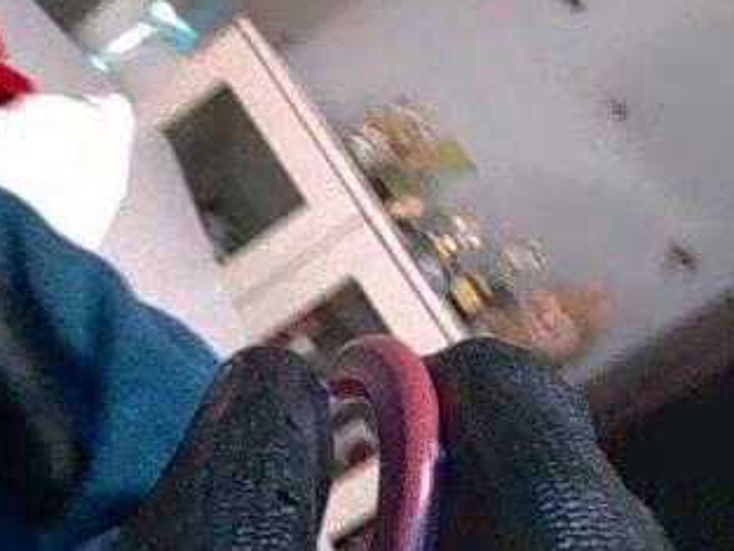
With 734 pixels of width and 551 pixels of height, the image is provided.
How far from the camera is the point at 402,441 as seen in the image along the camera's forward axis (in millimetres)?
79

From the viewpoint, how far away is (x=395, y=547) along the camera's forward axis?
7.3cm

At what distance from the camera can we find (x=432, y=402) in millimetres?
82

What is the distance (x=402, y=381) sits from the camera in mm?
84

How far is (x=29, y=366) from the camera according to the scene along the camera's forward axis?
20.3cm

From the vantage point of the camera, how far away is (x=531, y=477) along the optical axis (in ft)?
0.228

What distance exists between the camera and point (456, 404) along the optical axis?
0.266 feet

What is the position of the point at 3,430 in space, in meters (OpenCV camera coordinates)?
(-0.080, 0.034, 0.200)

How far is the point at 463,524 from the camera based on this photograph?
72mm

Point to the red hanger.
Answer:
(388, 502)
